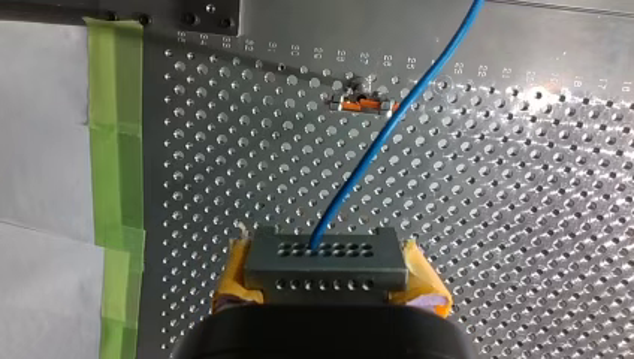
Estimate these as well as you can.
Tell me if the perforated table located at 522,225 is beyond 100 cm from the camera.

No

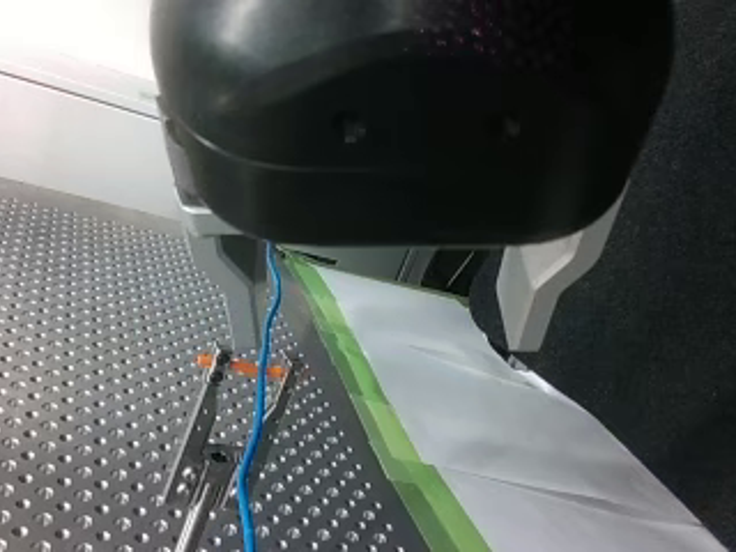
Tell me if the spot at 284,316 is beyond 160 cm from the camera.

No

